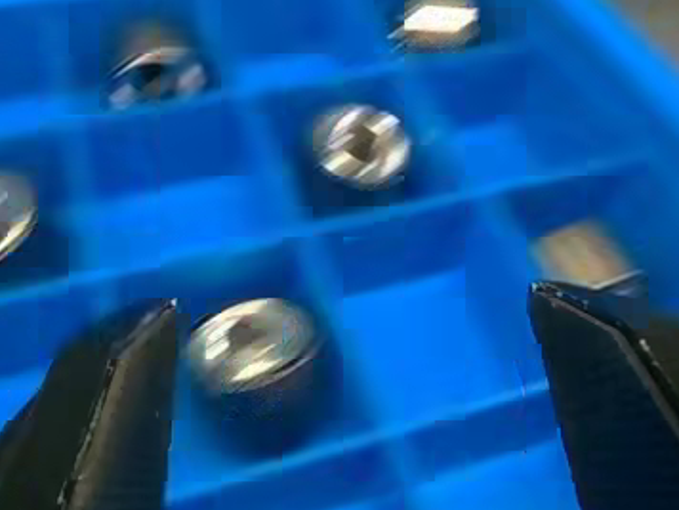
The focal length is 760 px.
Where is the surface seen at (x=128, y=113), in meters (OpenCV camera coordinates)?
(-0.058, -0.039, 0.200)

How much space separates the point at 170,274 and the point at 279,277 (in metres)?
0.029

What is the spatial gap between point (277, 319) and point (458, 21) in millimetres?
130

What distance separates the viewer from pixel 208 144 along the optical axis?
8.59 inches

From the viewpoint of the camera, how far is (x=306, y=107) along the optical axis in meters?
0.220

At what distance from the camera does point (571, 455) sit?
0.322ft

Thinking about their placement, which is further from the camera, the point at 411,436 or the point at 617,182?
the point at 617,182

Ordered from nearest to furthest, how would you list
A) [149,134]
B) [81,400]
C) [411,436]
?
1. [81,400]
2. [411,436]
3. [149,134]

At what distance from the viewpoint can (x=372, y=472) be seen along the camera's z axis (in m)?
0.169

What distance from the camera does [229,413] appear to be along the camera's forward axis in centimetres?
17.0

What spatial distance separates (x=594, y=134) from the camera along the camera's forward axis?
22.6 centimetres

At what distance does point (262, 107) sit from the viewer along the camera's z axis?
21.5 cm

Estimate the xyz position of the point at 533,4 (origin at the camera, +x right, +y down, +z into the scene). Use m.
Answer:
(0.062, -0.080, 0.240)

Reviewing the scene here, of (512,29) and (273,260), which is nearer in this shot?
(273,260)

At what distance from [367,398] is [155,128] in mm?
96

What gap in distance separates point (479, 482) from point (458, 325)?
4.5cm

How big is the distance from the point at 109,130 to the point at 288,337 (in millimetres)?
79

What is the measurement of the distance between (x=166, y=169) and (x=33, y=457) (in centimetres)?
15.9

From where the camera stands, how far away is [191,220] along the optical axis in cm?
22.0

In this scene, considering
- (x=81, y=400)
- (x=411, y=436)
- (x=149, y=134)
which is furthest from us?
(x=149, y=134)

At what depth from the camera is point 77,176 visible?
7.88 inches

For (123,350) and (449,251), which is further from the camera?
(449,251)

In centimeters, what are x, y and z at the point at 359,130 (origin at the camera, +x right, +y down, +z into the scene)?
(0.6, -3.6, 21.6)
